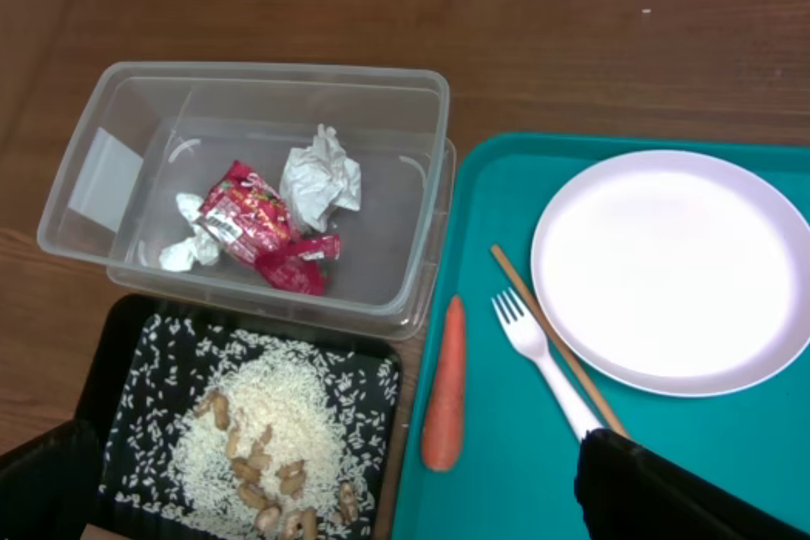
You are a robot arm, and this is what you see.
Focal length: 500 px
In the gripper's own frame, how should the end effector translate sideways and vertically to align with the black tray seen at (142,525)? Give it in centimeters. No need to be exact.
left by 17, down by 30

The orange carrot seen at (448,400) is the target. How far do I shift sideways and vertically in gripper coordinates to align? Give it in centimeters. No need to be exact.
right by 8, down by 17

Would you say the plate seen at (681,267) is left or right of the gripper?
right

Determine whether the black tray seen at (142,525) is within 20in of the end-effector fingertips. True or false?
true

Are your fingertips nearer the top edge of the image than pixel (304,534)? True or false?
true

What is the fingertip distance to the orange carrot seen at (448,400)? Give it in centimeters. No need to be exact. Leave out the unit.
29

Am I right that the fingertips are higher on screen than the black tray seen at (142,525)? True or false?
true

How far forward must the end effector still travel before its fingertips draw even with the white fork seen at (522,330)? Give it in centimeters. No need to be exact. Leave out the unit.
25

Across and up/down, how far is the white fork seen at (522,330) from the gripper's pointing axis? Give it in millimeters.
right by 138, down by 137

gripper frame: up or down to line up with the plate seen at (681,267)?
down

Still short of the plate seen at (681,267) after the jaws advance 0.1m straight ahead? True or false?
true

